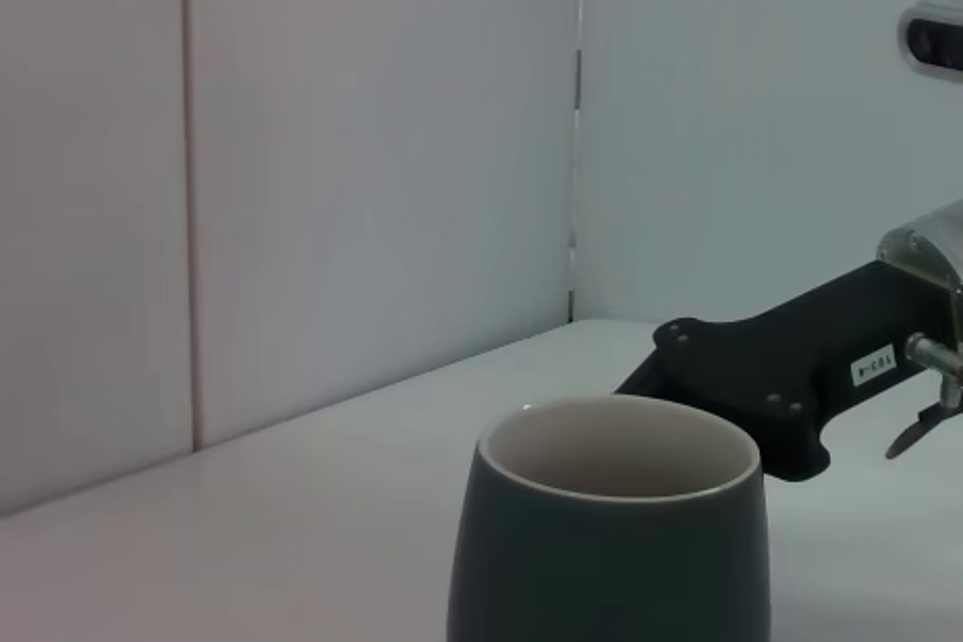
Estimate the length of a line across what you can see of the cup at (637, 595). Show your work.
True size ≈ 8.9 cm
Opposite edges: (451, 595), (768, 595)
Size in the image = 768 - 451 = 317 px
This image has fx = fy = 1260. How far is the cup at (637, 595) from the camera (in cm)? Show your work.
Distance = focal length · true size / size in the image = 1260 · 8.9 / 317 = 35.4 cm
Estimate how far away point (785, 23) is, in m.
0.878
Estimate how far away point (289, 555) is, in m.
0.502
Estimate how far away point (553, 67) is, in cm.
90.3
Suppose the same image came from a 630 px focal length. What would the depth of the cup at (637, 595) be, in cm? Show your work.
Distance = focal length · true size / size in the image = 630 · 8.9 / 317 = 17.7 cm
